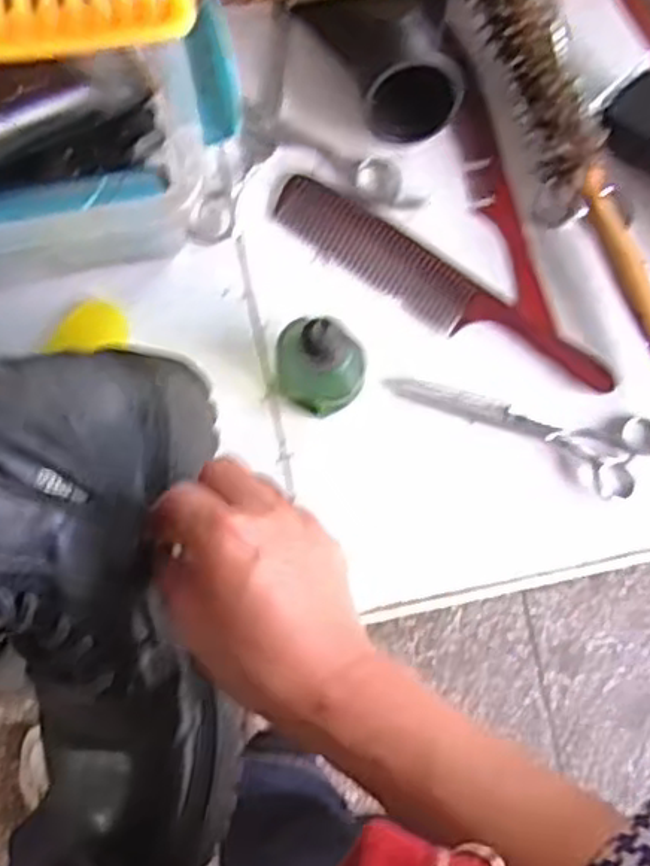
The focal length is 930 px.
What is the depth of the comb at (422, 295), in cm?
51.0
